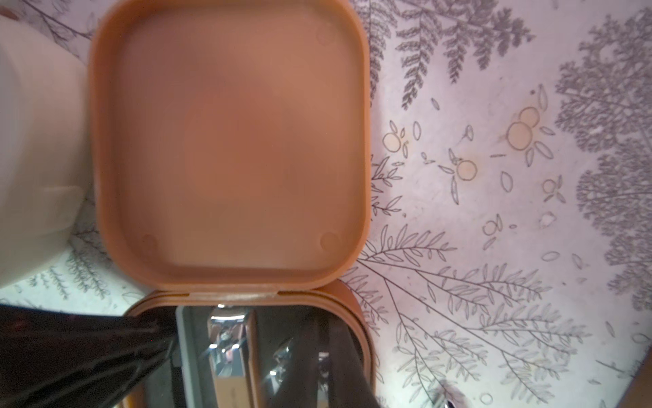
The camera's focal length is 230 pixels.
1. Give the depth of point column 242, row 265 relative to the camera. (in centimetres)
10.1 centimetres
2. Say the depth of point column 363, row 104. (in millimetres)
94 millimetres
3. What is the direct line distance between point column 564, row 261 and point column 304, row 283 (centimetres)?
11.7 centimetres
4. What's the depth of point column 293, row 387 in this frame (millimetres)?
61 millimetres
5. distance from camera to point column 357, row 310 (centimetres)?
10.0 centimetres
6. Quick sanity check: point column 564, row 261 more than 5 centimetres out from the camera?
Yes
